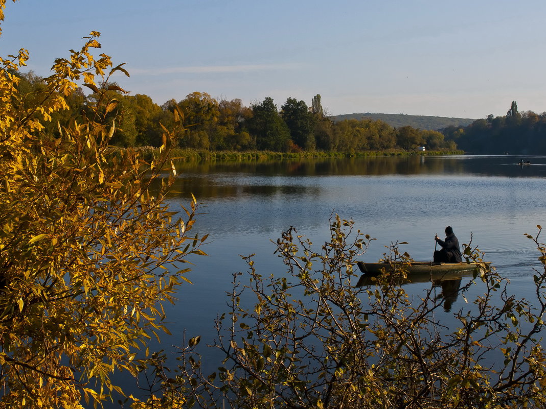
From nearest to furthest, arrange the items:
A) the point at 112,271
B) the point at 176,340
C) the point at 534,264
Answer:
the point at 112,271
the point at 176,340
the point at 534,264

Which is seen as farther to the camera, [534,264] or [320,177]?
[320,177]

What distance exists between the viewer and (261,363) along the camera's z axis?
3.63 metres

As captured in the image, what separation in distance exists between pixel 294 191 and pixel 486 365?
28879 mm

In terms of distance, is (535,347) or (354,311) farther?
(354,311)

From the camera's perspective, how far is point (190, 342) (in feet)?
12.4

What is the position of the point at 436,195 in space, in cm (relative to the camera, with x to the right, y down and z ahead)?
(1114, -59, 3607)

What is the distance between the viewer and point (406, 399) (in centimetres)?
424

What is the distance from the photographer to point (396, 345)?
4881mm

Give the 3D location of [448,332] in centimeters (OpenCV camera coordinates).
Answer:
(330, 240, 994)

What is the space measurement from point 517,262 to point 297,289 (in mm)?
7797

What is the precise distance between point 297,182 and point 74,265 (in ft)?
141

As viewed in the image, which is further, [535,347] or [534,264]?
[534,264]

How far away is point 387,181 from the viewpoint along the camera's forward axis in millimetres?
49261

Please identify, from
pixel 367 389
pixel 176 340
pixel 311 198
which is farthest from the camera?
pixel 311 198

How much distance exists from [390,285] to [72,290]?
270cm

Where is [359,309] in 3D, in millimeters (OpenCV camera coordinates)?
(741, 906, 4555)

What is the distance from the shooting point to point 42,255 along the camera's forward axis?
118 inches

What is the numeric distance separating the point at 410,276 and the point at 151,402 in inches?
439

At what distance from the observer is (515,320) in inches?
138

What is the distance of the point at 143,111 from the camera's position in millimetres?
73401

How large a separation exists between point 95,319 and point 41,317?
472mm

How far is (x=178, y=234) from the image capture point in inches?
141
